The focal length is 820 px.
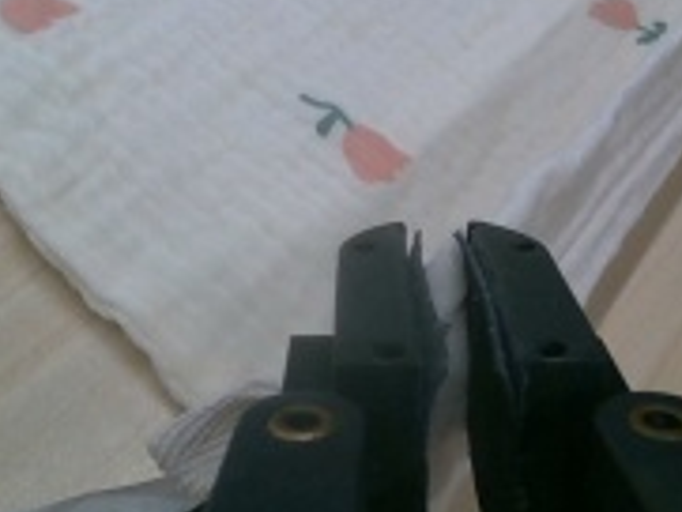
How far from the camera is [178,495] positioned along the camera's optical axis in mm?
120

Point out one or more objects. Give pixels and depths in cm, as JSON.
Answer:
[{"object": "cloth", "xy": [220, 35], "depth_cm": 19.4}]

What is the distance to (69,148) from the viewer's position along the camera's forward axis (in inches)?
6.54

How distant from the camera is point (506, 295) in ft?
0.279

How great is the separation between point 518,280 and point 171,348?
77 millimetres

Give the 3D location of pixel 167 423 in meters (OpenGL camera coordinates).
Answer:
(-0.028, -0.027, -0.132)

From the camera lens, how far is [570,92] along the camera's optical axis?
21.0cm

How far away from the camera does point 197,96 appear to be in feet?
0.596

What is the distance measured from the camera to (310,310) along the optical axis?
0.505 ft

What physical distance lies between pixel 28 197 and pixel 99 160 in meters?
0.016

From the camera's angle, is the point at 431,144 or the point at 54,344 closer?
the point at 54,344

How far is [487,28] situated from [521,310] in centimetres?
15.3

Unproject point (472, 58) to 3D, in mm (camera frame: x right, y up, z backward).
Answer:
(34, 51, -209)

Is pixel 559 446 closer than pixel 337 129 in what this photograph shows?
Yes

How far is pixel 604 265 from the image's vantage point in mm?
177

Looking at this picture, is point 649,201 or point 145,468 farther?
point 649,201

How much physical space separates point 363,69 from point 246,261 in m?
0.065

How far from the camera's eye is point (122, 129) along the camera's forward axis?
0.172 m
